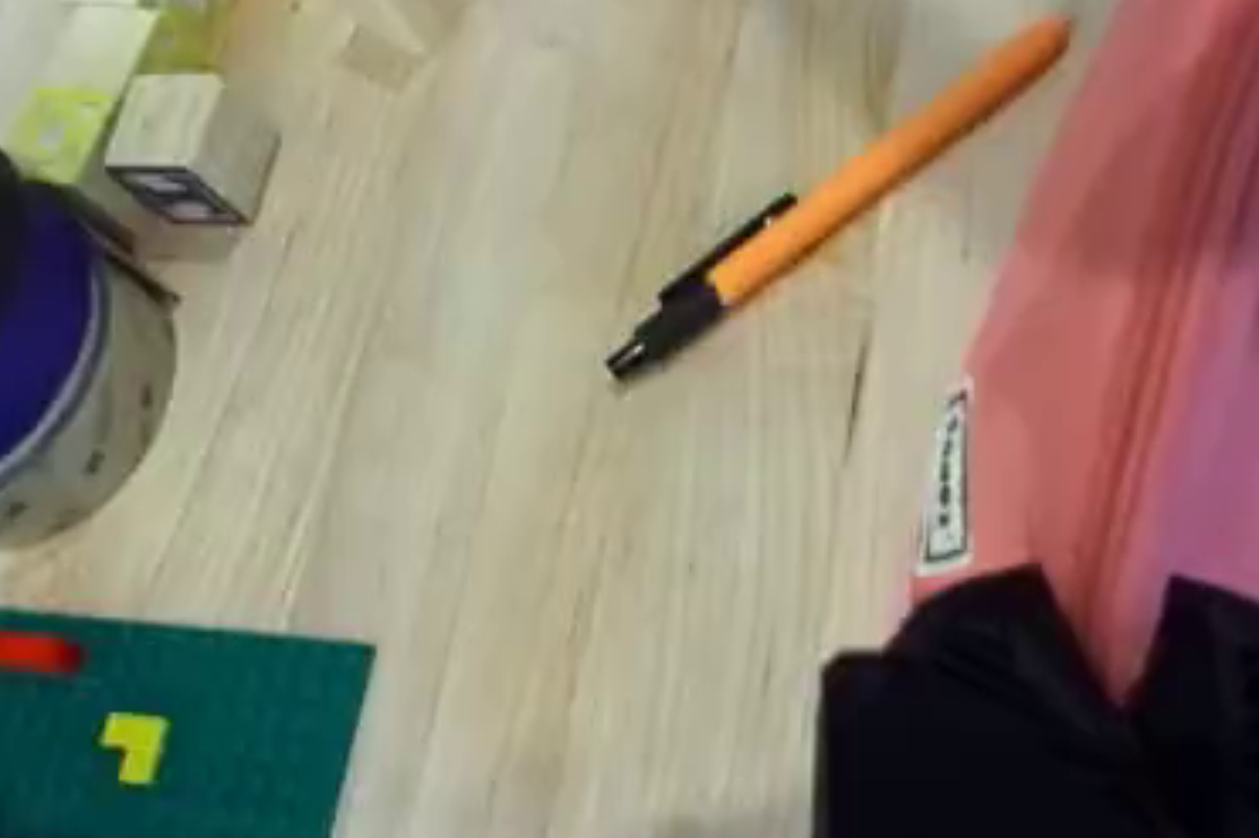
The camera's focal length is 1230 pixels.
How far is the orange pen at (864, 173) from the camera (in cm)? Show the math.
Physical size ≈ 14.5 cm
Edge pixels: (609, 369), (1067, 18)
Size in pixels = √((1067 − 609)² + (369 − 18)²) = 577 px
Distance from the camera = focal length × physical size / size in pixels = 1230 × 14.5 / 577 = 30.9 cm
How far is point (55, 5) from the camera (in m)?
0.401
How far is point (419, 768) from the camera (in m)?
0.290
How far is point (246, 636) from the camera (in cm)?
30.9
